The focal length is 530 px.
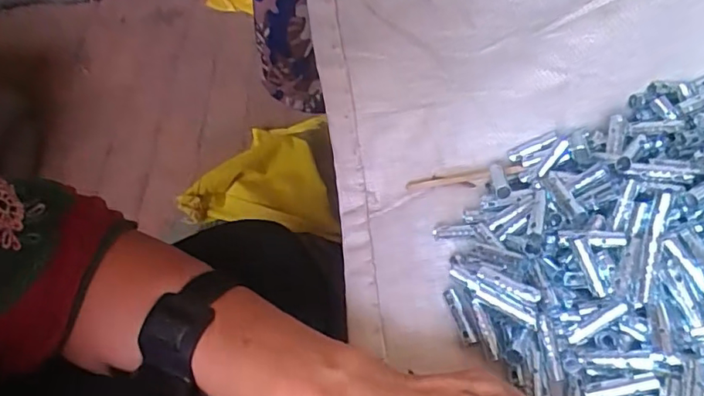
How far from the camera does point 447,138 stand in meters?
0.421

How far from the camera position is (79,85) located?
164.1 centimetres

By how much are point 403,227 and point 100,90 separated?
1.486 metres

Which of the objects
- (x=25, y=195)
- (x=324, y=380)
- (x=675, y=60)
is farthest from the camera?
(x=675, y=60)

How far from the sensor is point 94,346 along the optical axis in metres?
0.315

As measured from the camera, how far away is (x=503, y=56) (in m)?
0.359

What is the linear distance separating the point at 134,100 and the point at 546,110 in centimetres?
138.4

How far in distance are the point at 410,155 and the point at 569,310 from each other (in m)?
0.165

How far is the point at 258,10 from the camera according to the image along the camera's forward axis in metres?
0.457

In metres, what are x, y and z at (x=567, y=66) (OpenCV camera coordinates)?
(0.148, -0.090, 0.363)

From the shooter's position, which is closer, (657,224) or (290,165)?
(657,224)

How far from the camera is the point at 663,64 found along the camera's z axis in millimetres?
362

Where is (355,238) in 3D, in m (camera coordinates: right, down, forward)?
(0.003, 0.031, 0.405)

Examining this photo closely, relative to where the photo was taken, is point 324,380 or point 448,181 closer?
point 324,380

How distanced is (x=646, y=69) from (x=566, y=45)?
0.065 meters

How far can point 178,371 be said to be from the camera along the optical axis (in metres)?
0.301

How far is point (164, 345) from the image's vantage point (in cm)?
29.8

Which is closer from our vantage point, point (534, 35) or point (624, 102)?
point (534, 35)

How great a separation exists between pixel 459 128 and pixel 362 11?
127 millimetres

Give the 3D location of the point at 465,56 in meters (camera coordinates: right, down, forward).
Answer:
(0.077, -0.096, 0.359)

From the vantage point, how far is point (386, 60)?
372 millimetres

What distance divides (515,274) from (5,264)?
29.4cm

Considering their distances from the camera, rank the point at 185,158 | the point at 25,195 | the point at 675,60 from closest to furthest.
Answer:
the point at 25,195, the point at 675,60, the point at 185,158
